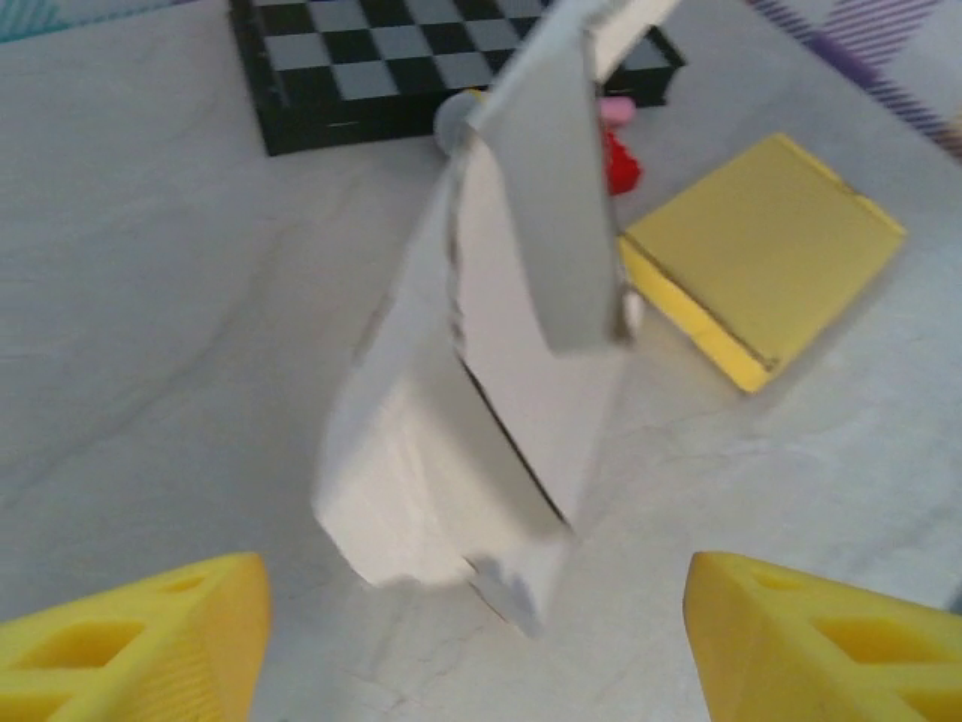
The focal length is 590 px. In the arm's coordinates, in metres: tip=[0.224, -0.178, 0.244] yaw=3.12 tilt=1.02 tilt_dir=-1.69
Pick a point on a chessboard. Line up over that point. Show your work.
Chessboard: at (376, 60)
Spot straight below the gripper: (402, 683)
Gap right in the picture ~ -0.047 m
Gap up in the picture ~ 0.410 m
Picture right, in the arm's axes = (cos(yaw), sin(yaw)) = (cos(3.12), sin(3.12)) = (-1.000, 0.022)
Picture up, in the arm's axes = (-sin(yaw), cos(yaw)) = (-0.022, -1.000)
Move = gap right * picture right + gap up * picture up = -0.047 * (-1.000, 0.022) + 0.410 * (-0.022, -1.000) = (0.038, -0.411) m
New position = tip + move = (0.224, -0.178) + (0.038, -0.411) = (0.262, -0.589) m
Length of the move = sqrt(0.038**2 + (-0.411)**2) = 0.413 m
Already lined up (within 0.02 m)? 0.413 >= 0.02, so no
